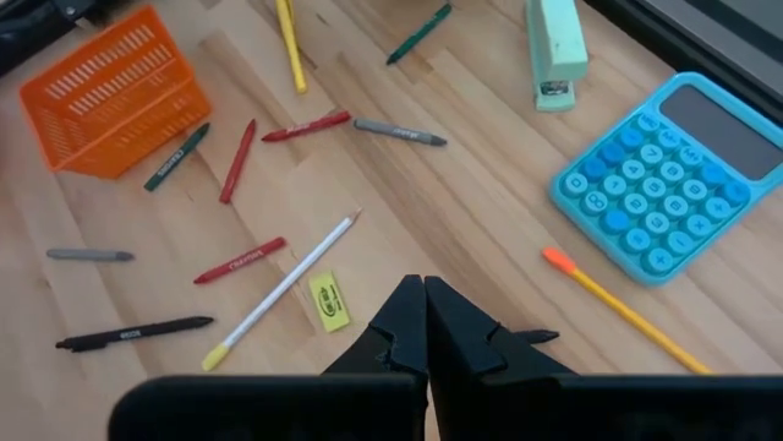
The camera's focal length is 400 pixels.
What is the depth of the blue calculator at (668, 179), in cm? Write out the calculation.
True size ~ 15.8 cm
Edge pixels: (596, 243), (750, 108)
Apparent size = sqrt((750 - 596)**2 + (243 - 108)**2) = 205 px
Distance = focal length * true size / apparent size = 400 * 15.8 / 205 = 30.8 cm
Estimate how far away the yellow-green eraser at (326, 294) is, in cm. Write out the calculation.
True size ~ 4.7 cm
Edge pixels: (320, 274), (338, 329)
Apparent size = sqrt((338 - 320)**2 + (329 - 274)**2) = 58 px
Distance = focal length * true size / apparent size = 400 * 4.7 / 58 = 32.4 cm
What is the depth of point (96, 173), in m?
0.37
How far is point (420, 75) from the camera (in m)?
0.38
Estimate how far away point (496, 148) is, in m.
0.35
